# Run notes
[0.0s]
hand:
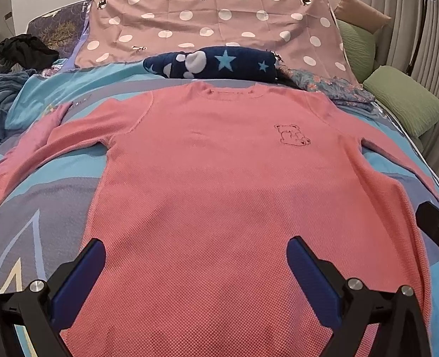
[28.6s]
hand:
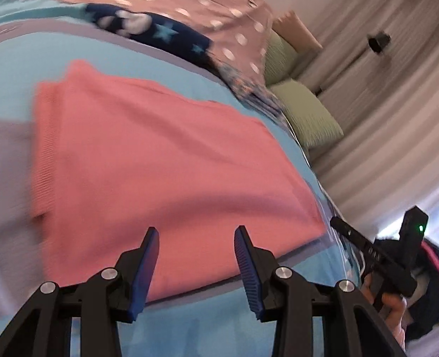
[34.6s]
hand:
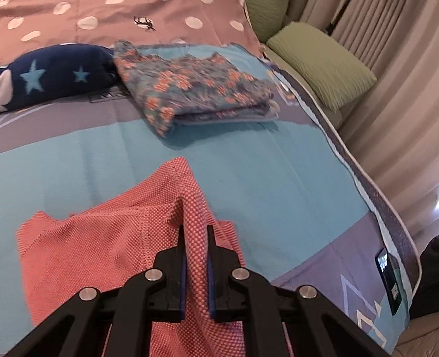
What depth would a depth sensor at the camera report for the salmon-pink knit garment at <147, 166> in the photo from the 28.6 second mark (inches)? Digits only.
7.2
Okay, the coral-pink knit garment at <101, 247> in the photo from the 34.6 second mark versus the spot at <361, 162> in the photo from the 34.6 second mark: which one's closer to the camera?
coral-pink knit garment at <101, 247> in the photo from the 34.6 second mark
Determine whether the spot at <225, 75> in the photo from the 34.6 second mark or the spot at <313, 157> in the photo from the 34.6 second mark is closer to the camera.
spot at <225, 75> in the photo from the 34.6 second mark
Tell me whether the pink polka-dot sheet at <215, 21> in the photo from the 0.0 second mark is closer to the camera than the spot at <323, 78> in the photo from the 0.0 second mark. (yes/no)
no
